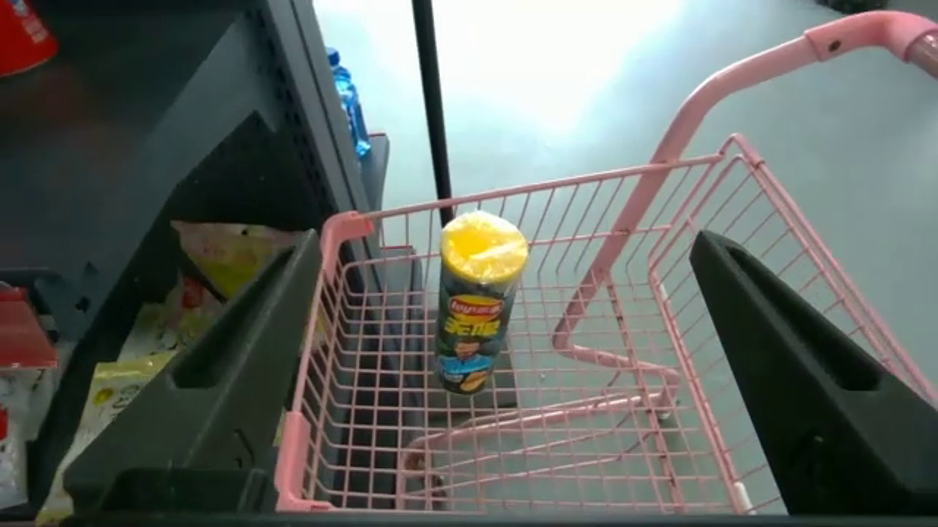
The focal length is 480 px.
To grasp the yellow lid, what opening width is needed?
Approximately 6.2 centimeters.
Say the depth of the yellow lid.
Approximately 34.7 centimeters.
